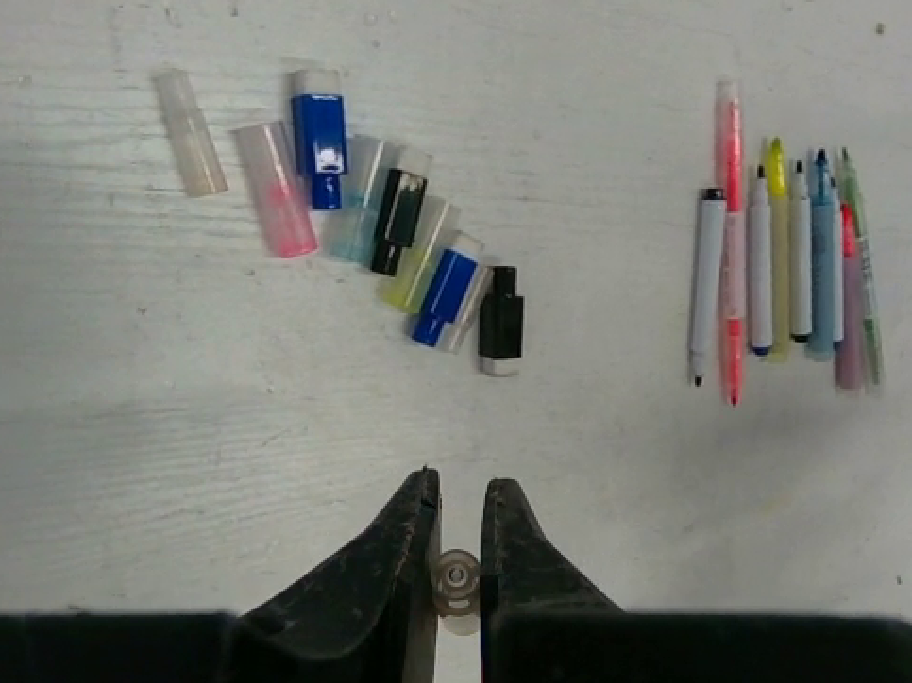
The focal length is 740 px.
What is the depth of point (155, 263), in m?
0.213
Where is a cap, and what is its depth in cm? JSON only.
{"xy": [202, 178], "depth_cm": 21.2}
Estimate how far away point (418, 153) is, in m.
0.236
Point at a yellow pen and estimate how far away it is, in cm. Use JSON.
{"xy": [778, 191], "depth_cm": 33.8}
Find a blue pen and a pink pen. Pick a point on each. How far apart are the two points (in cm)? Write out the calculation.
Blue pen: pixel (820, 348), depth ≈ 38.3 cm
Pink pen: pixel (727, 91), depth ≈ 31.5 cm
Offset across the image ≈ 12.5 cm
Depth offset = 38.3 − 31.5 = 6.8 cm
Total distance = √(offset across the image² + depth offset²) = √(12.5² + 6.8²) = 14.2 cm
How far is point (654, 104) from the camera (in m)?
0.297
